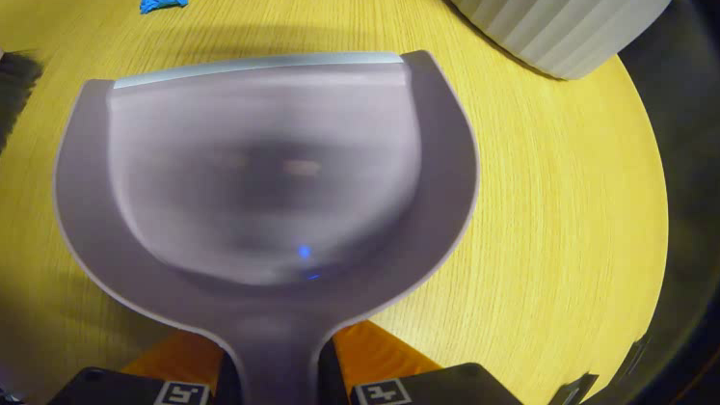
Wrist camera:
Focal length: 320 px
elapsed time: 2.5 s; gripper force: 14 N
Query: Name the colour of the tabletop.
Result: yellow
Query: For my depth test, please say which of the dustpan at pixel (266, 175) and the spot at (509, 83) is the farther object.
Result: spot at (509, 83)
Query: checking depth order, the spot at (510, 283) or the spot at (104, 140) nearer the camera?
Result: spot at (104, 140)
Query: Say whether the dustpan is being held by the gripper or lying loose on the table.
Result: held by the gripper
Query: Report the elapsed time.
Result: 2.5 s
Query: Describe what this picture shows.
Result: A gripper with orange fingers holds a greyish-purple dustpan over a yellow wood-grain table, with a crumpled blue item and a ribbed white container near the far edge.
